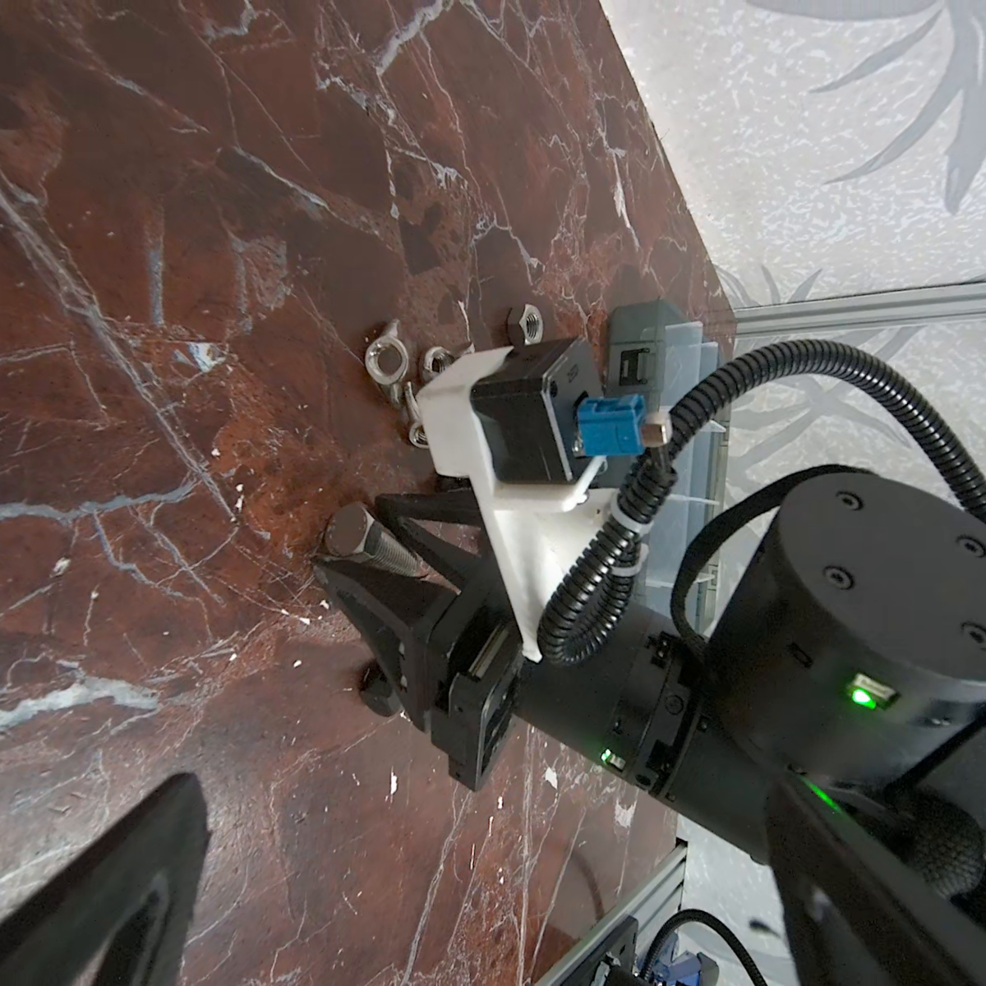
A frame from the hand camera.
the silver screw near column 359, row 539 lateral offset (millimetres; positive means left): 54
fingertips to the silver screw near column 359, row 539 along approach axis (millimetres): 143
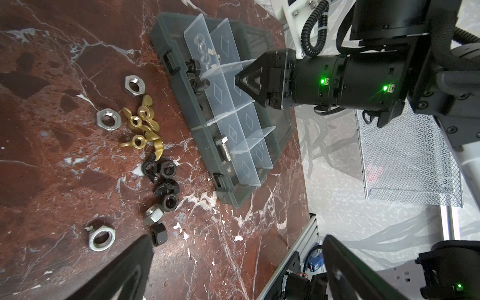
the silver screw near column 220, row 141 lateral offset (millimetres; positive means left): 30
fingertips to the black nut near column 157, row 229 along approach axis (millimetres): 95
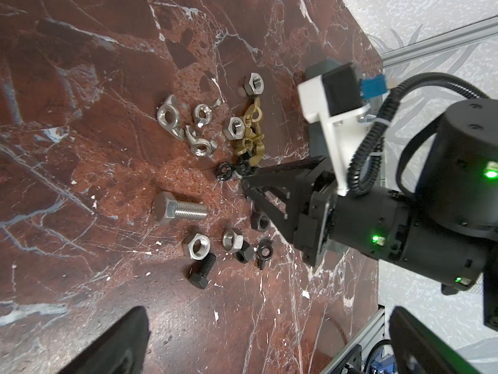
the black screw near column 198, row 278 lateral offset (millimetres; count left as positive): 69
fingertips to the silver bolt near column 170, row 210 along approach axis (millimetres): 114
